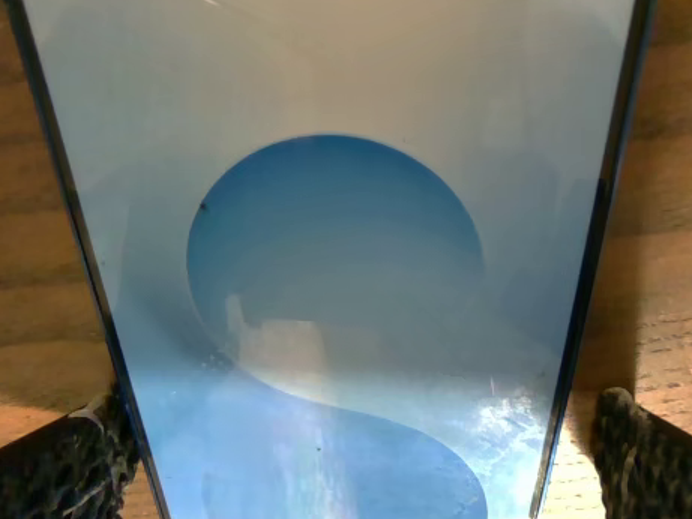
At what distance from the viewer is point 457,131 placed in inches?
2.44

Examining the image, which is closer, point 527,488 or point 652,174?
point 652,174

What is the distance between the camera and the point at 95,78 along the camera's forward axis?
0.205 feet

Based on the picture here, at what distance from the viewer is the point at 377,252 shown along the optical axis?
0.070 metres

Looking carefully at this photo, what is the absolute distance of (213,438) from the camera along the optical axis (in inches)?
3.44

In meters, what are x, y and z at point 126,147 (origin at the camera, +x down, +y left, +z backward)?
(-0.015, 0.029, -0.066)

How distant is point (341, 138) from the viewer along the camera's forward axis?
0.063 metres

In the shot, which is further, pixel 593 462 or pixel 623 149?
pixel 593 462

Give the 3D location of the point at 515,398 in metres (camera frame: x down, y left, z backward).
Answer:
(0.023, -0.029, -0.081)

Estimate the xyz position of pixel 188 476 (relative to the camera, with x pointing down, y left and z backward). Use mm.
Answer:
(40, 29, -92)

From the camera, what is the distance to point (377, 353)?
0.255 feet

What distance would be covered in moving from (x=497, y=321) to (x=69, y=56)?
0.068 m

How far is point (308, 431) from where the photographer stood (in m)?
0.086

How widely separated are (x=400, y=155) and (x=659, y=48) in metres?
0.039

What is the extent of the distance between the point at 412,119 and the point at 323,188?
0.015 m

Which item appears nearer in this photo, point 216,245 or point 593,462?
point 216,245

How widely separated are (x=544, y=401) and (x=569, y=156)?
1.66 inches

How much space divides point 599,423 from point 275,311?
6.9cm

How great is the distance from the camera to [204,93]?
62 millimetres

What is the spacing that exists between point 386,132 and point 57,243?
0.058 meters

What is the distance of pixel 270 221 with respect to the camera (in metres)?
0.069
